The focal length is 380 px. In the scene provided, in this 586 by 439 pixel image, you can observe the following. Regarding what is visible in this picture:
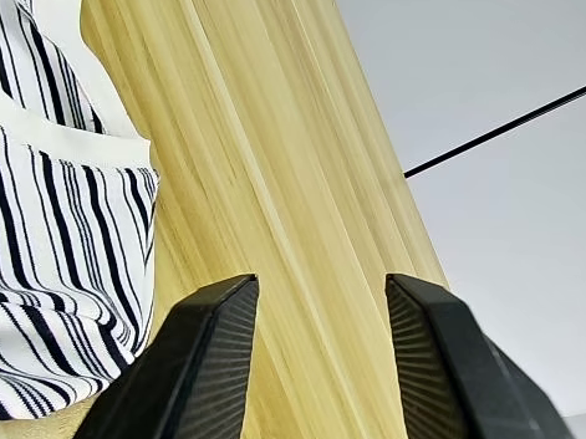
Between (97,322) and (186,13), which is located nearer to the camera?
(97,322)

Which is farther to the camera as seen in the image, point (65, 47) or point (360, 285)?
point (360, 285)

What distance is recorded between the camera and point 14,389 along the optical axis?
0.11m

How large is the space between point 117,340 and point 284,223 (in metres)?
0.18

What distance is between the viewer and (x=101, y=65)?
21.8 centimetres

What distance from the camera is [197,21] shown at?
33.9cm

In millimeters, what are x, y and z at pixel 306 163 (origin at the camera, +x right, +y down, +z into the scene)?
(15, -57, 400)

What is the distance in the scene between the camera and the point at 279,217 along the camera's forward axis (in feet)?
1.03

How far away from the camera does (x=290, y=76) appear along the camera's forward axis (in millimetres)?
458

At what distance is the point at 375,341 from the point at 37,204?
296 millimetres

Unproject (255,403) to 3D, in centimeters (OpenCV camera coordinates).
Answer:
(-2.2, 10.6, 21.1)

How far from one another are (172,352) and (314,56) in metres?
0.55

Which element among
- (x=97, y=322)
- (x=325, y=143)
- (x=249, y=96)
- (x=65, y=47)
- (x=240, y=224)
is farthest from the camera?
(x=325, y=143)

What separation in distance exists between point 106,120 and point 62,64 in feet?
0.10

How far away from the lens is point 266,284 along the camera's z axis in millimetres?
265

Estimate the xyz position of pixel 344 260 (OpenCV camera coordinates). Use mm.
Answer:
(52, 42, 380)

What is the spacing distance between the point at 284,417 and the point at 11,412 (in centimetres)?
15.0

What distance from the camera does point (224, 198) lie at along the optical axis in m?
0.27

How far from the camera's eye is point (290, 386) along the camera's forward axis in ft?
0.79

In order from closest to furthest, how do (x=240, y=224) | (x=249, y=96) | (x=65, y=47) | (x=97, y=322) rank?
(x=97, y=322) < (x=65, y=47) < (x=240, y=224) < (x=249, y=96)

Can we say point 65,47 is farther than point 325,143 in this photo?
No

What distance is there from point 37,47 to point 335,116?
389 millimetres

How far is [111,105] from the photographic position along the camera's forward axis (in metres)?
0.21
